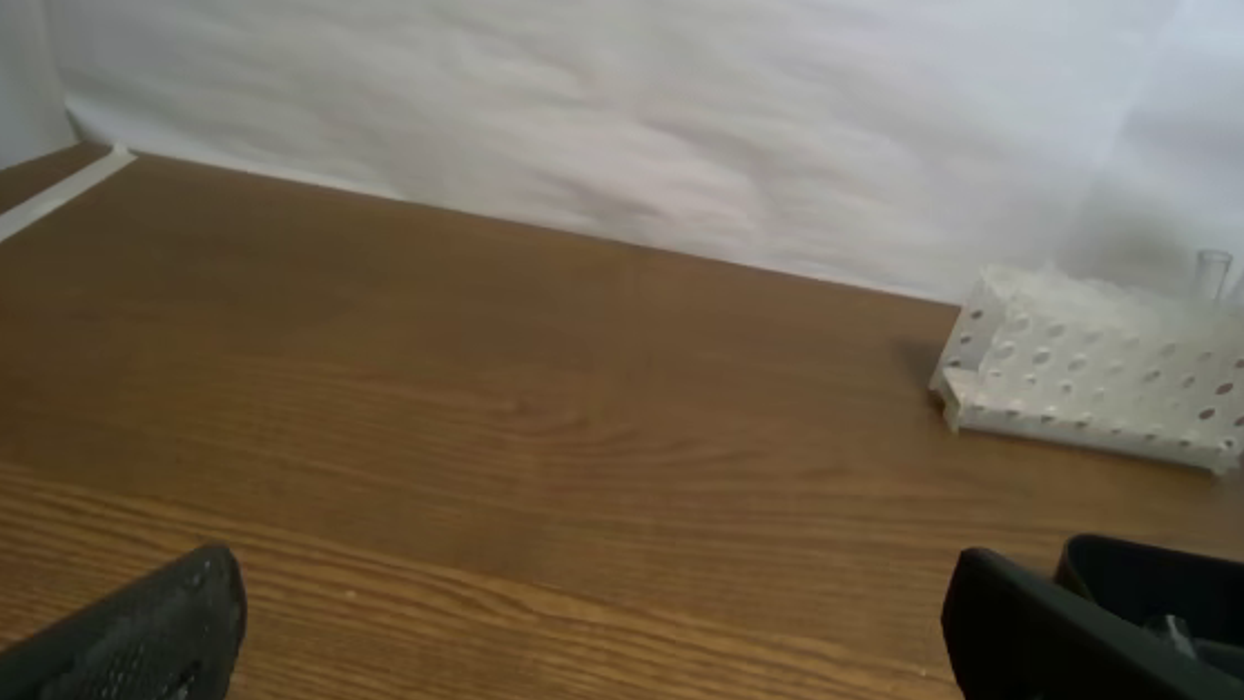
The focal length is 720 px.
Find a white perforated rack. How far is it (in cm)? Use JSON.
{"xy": [1086, 362], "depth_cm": 42.7}
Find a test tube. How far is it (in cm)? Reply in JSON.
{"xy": [1211, 273], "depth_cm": 56.9}
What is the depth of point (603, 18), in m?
0.546
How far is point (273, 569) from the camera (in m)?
0.297
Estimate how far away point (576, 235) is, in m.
0.634
